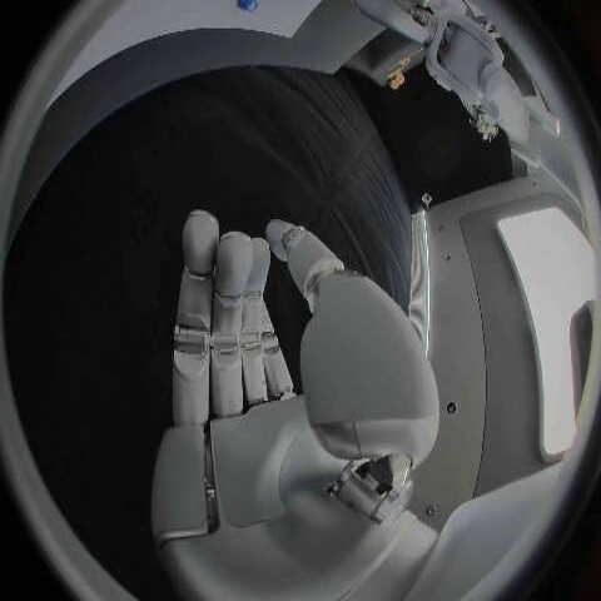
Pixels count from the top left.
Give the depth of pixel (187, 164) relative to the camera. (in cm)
47.6cm.
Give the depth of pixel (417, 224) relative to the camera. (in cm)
232.2cm.
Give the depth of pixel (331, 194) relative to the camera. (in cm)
102.5cm.
